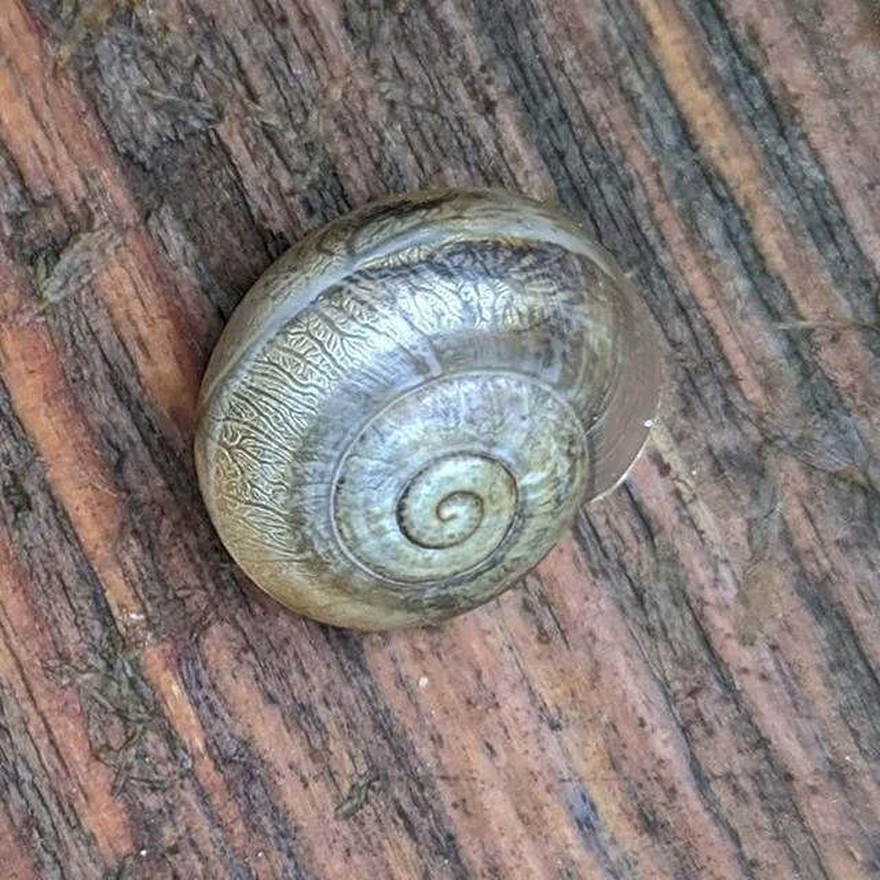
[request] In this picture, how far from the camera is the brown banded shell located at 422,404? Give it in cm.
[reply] 8.9 cm or so.
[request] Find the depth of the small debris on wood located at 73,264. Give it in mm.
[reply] Roughly 97 mm from the viewpoint.
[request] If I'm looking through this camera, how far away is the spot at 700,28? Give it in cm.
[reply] The camera is 9.7 cm from the spot at 700,28.
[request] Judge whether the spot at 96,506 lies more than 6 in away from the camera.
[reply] No.
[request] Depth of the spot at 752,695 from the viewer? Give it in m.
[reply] That's 0.102 m.
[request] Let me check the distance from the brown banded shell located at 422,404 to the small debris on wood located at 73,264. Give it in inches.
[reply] roughly 0.8 in
